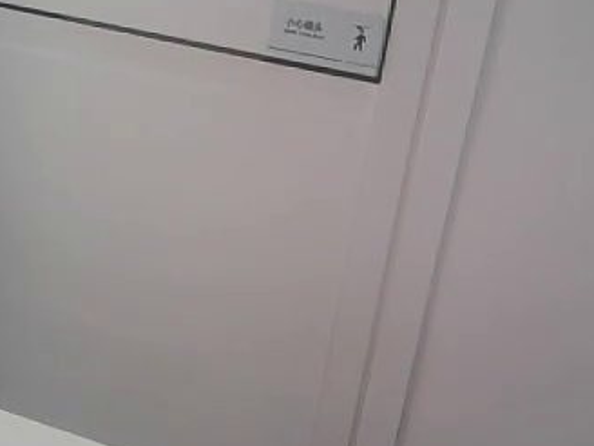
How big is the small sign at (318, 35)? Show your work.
Physical size ≈ 15.9 cm
Edge pixels: (270, 27), (382, 47)
Size in the image = sqrt((382 - 270)^2 + (47 - 27)^2) = 114 px
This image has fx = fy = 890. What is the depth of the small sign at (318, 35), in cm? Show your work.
Distance = focal length * physical size / size in the image = 890 * 15.9 / 114 = 124.1 cm
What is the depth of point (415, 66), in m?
1.160
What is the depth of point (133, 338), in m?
1.485
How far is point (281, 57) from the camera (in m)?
1.228
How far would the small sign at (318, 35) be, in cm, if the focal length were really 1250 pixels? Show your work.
Distance = focal length * physical size / size in the image = 1250 * 15.9 / 114 = 174.3 cm
